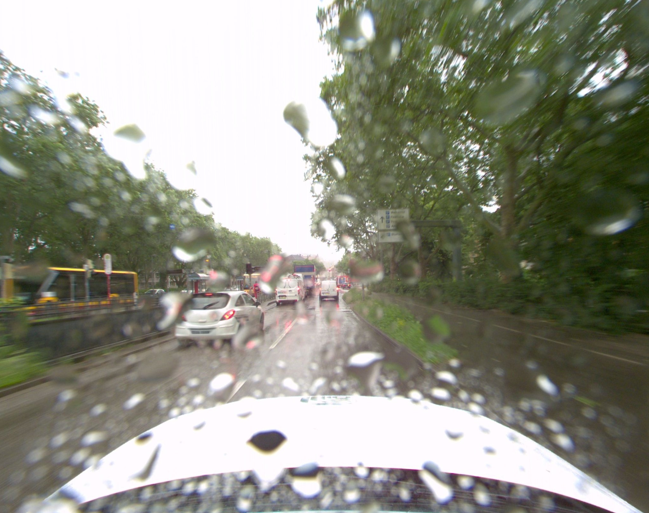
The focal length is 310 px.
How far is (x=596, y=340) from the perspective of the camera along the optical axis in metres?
6.78

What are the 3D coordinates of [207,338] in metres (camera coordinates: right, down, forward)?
(-2.97, 2.04, 7.66)

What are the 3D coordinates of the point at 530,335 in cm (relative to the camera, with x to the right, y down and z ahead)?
(505, 192, 758)

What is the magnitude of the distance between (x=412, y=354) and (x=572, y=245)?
21.7ft

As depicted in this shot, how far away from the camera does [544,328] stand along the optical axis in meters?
8.53

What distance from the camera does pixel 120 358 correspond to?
691 cm

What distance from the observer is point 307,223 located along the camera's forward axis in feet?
129

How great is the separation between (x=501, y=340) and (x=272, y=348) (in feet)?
18.1

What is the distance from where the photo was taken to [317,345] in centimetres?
3800

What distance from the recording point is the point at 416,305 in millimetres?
17866

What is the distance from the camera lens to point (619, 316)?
7.30 metres

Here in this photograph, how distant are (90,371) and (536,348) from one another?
9.07m

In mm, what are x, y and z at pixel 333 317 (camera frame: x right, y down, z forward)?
(718, 5233, 26572)

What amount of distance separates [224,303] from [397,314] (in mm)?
5918

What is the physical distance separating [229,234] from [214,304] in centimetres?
7243

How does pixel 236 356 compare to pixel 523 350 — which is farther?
pixel 236 356

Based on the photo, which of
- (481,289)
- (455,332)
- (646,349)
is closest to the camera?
(646,349)

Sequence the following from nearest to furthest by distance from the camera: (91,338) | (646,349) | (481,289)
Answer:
(646,349) → (91,338) → (481,289)

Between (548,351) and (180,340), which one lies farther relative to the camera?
(180,340)

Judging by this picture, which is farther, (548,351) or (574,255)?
(574,255)

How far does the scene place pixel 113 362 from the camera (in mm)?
6646

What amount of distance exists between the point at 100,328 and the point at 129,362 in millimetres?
1011

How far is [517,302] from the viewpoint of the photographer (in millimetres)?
11381
